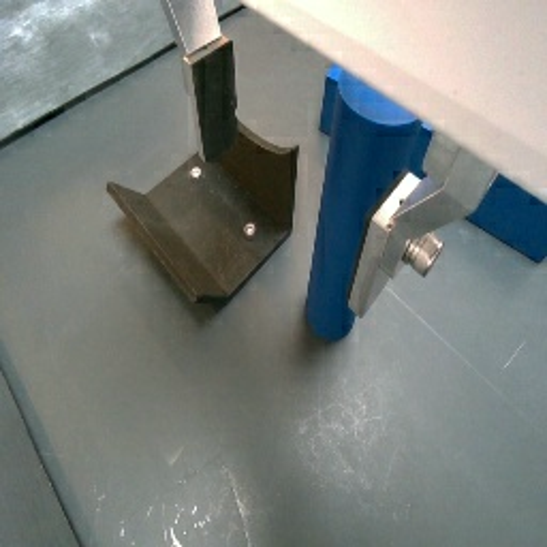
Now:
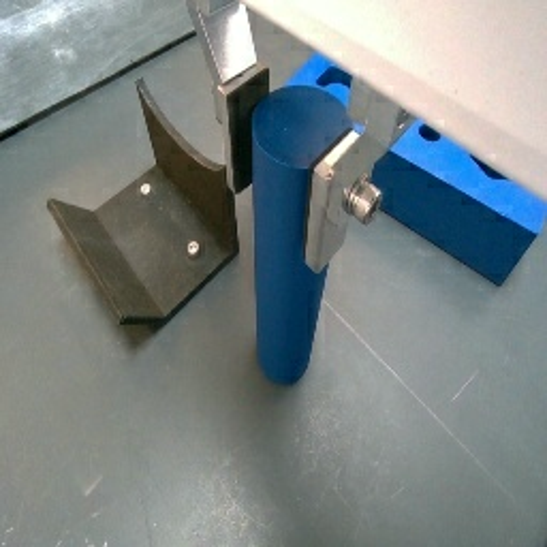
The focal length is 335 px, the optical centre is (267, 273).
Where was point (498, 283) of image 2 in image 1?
[537, 260]
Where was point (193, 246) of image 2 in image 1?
[249, 228]
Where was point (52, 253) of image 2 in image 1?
[107, 235]
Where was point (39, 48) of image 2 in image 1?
[76, 31]
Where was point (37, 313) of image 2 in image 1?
[100, 294]
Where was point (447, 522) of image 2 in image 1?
[509, 477]
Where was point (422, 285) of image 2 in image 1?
[466, 263]
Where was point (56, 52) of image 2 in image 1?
[92, 35]
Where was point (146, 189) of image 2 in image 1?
[197, 172]
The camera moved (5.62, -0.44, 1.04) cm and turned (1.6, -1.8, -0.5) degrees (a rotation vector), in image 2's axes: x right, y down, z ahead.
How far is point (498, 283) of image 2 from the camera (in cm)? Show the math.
Match in image 1: (537, 260)
Lens distortion: small
Corrected for the turn = (537, 260) rotated by (-1.6, 1.8, 0.5) degrees = (555, 272)
Shift in x = 555 - 498 = 57 px
Pixels from centre = 555 - 267 = 288 px
Depth = (focal length * move right - pixels from centre * move ahead) / shift = (335 * 5.62 - 288 * 1.04) / 57 = (1882.7 - 299.52) / 57 = 1583.18 / 57 = 27.8 cm
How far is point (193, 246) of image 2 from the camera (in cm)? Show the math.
Match in image 1: (249, 228)
Lens distortion: small, but non-square pixels can throw off triangulation
Depth by eye ~ 28.2 cm
